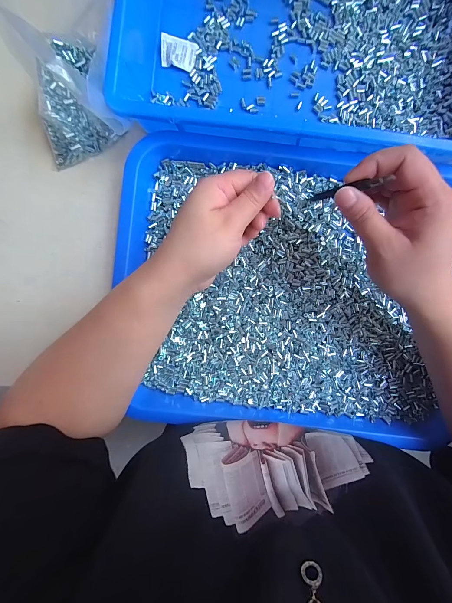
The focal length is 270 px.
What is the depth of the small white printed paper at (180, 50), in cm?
29.6
